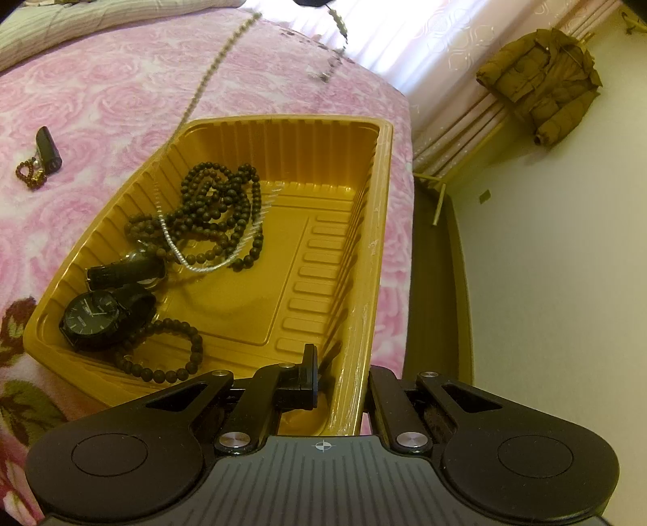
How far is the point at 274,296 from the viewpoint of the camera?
20.8cm

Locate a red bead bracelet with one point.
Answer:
(28, 174)

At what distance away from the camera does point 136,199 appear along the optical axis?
210 millimetres

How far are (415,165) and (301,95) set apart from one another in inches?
56.67

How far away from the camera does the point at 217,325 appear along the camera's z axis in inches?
7.63

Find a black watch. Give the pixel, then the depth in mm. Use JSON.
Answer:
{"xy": [91, 318], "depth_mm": 150}

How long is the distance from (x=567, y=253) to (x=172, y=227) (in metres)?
1.335

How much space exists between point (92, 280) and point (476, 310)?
149.2 cm

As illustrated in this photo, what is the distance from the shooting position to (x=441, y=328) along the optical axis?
1342 mm

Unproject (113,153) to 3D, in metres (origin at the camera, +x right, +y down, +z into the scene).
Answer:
(-0.238, -0.142, 0.259)

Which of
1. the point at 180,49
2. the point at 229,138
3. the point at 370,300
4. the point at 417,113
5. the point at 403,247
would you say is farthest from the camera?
the point at 417,113

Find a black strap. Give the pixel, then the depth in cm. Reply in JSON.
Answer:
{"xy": [121, 273], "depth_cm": 17.1}

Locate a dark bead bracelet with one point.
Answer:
(178,364)

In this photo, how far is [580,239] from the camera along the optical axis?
88.6cm

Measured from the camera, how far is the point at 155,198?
232mm

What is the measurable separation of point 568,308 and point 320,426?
118.6cm

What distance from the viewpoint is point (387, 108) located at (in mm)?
792

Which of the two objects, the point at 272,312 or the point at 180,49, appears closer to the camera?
the point at 272,312

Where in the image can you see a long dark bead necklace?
(218, 202)

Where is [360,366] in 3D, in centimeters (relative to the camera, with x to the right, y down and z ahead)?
(1.4, 3.3, 11.0)

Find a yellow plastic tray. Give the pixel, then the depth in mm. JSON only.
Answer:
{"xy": [324, 134], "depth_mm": 249}

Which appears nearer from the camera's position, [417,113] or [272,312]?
[272,312]

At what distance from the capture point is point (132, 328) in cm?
17.4
